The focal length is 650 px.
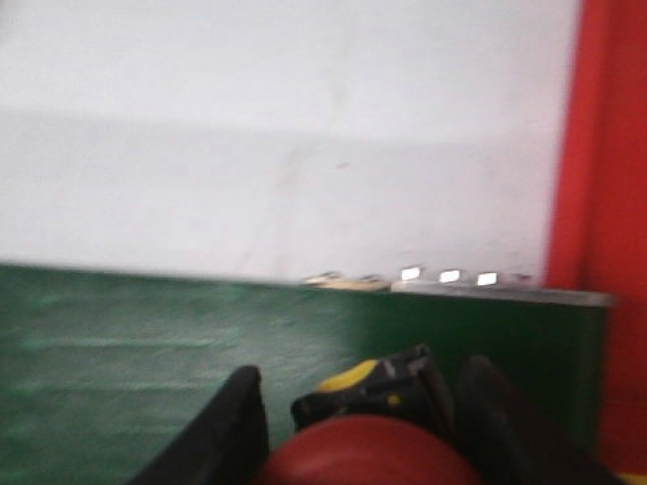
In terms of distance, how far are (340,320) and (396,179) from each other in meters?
0.098

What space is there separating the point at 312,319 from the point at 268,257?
0.083 metres

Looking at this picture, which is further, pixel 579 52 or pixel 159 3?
pixel 159 3

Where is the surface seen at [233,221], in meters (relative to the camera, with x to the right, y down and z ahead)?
(-0.043, -0.010, 0.315)

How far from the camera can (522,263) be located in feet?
0.969

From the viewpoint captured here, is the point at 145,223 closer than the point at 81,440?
No

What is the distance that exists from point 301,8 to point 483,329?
185 mm

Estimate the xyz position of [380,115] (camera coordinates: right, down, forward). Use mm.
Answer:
(27, -61, 311)

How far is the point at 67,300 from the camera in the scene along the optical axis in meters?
0.244

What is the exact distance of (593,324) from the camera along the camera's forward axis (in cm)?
22.3

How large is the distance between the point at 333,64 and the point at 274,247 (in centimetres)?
9.2

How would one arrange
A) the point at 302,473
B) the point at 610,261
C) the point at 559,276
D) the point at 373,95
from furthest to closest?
the point at 373,95, the point at 610,261, the point at 559,276, the point at 302,473

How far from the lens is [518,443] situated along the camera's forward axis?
0.083 meters

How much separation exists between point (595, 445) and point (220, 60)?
236 mm

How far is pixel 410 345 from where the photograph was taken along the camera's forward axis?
22.9cm

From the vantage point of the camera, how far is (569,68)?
0.303 meters

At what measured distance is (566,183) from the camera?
26.9cm

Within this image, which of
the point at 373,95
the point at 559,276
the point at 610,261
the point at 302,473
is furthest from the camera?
the point at 373,95

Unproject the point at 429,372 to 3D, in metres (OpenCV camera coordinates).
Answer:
(0.019, 0.024, 0.119)

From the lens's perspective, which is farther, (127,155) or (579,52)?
(127,155)

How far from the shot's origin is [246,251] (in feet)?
1.026

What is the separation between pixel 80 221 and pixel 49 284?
8.3 centimetres

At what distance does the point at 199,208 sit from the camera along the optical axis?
12.49 inches
